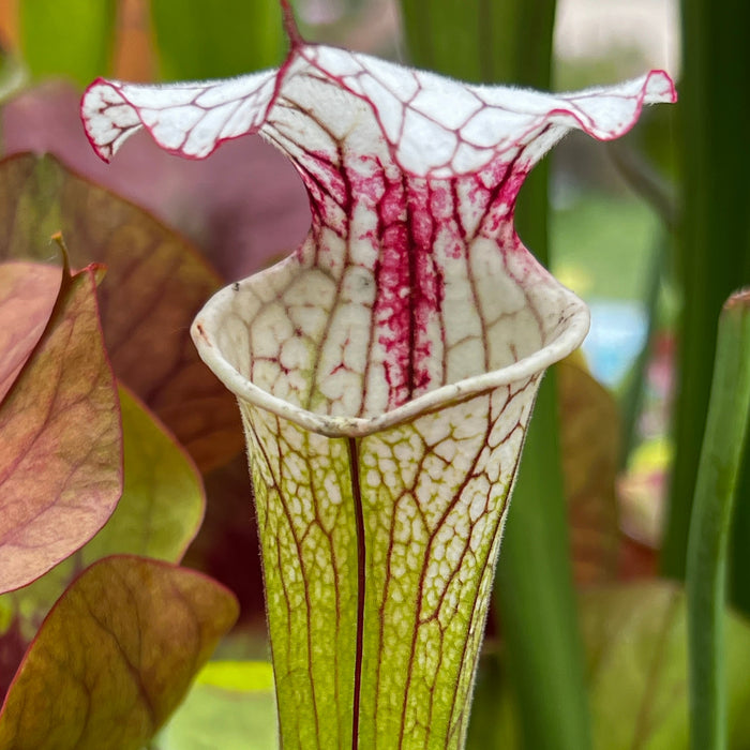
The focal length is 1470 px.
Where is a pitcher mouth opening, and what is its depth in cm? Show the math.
Position in the image: (441, 395)
Endpoints: (210, 366), (580, 344)
Size in the image = sqrt((580 - 210)^2 + (366 - 344)^2) = 371 px
Real size ≈ 4.7 cm
Depth = focal length * real size / size in the image = 1470 * 4.7 / 371 = 18.6 cm
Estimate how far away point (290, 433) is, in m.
0.187
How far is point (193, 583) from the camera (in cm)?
20.5
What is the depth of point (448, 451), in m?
0.187
